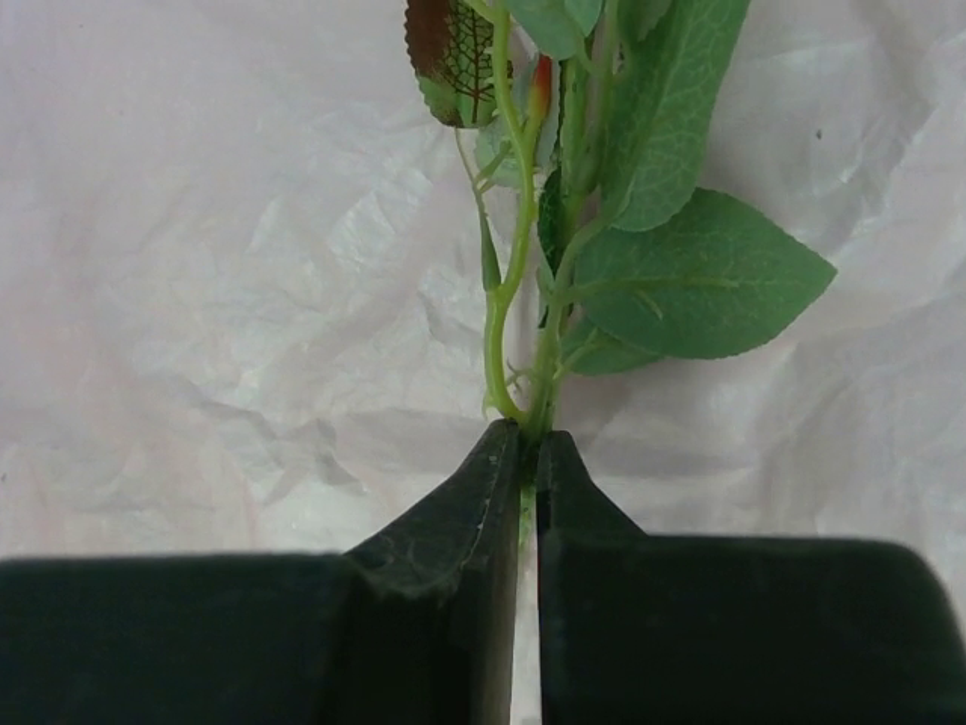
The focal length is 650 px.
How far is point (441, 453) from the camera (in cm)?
16.5
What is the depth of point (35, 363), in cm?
18.9
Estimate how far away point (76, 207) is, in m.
0.17
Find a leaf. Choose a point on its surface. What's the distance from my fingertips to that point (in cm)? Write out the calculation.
Where the fingertips would meet: pixel (532, 437), depth ≈ 14.9 cm
Leaf: pixel (699, 286), depth ≈ 11.9 cm
Ahead = object depth − fingertip depth = 11.9 − 14.9 = -3.0 cm
Right of the fingertips ≈ 3.2 cm
Down from the fingertips ≈ -3.1 cm
Total distance = √(ahead² + right² + down²) = √((-3.0)² + 3.2² + (-3.1)²) = 5.4 cm
